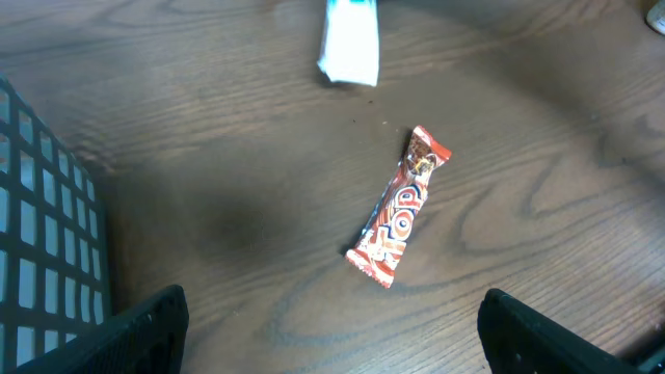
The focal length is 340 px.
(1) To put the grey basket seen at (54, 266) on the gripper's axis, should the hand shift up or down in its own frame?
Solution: Down
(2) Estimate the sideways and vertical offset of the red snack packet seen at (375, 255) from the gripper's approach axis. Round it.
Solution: 4 cm right, then 14 cm down
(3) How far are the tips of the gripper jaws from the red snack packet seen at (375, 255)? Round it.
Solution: 25 cm
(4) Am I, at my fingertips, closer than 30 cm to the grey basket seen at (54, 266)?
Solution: Yes
